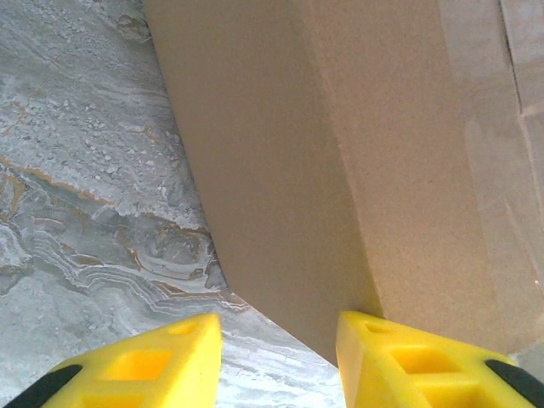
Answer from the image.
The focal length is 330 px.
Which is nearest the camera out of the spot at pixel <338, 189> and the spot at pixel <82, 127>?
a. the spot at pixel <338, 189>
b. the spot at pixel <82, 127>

a

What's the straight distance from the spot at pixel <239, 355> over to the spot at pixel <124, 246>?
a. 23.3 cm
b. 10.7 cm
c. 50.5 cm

b

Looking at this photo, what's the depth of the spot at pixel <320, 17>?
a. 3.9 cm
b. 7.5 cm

b

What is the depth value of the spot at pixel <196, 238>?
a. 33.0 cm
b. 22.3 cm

b

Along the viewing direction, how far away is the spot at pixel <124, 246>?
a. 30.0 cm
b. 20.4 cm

b

